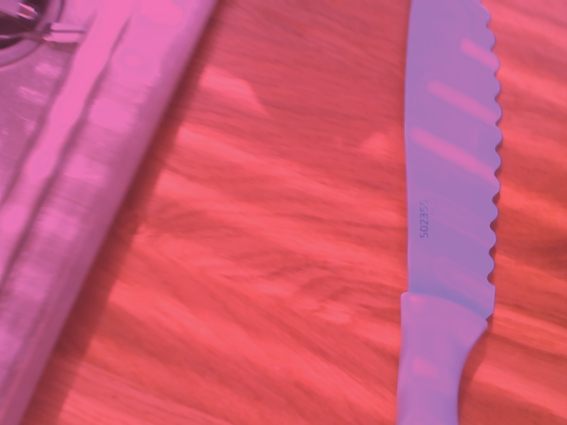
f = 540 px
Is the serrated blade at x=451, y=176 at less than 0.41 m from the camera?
yes
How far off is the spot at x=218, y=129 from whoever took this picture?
0.218 m
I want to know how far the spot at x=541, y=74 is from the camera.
0.218 m
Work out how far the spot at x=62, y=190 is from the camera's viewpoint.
0.205 m
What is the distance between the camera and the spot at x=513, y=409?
0.211 m
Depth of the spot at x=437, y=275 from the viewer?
0.209 m
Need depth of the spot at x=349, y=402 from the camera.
0.213 m
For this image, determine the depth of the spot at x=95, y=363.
0.214 m
